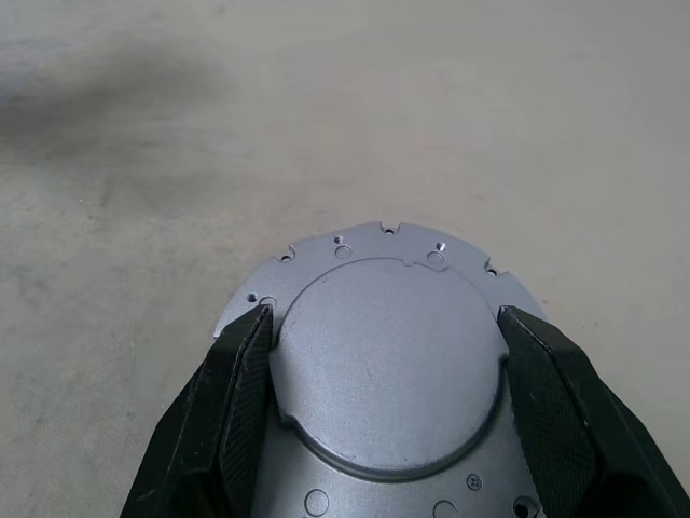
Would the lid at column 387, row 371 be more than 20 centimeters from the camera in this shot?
No.
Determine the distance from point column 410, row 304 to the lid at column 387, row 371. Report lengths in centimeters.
1.8 centimeters.
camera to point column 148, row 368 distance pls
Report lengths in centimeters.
12.3 centimeters.
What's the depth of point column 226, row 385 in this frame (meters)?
0.072 meters.
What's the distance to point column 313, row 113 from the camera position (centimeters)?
20.3 centimeters.
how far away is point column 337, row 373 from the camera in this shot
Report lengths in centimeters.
9.3 centimeters.
